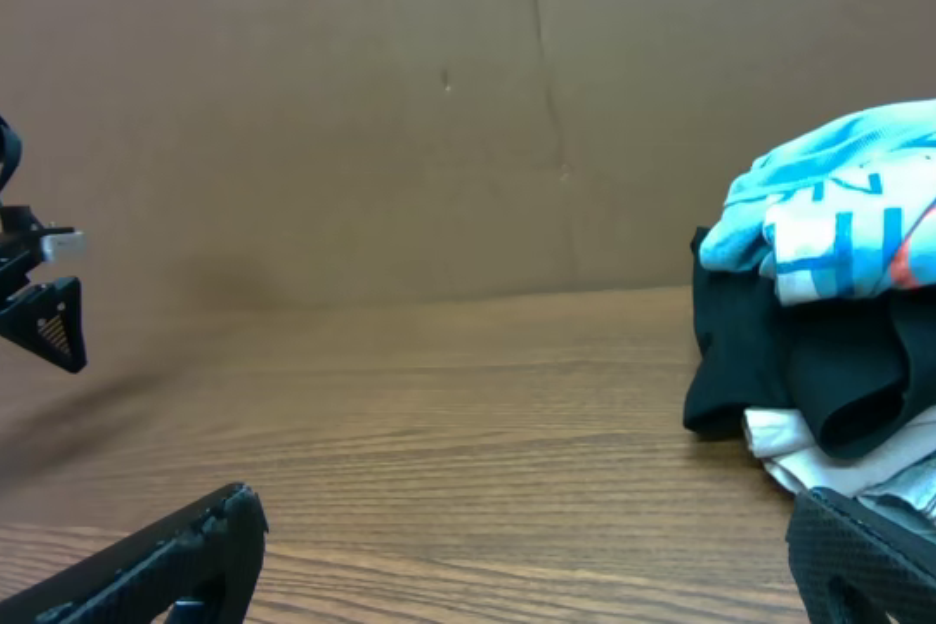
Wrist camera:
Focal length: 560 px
**Question:** In the left-right direction, how far is the fabric seen at [867, 361] from the fingers?
**Answer:** right: 6.6 inches

**Question:** How far does the arm still need to advance before the fingertips are even with the fabric seen at [867, 361]?
**Answer:** 6.7 inches

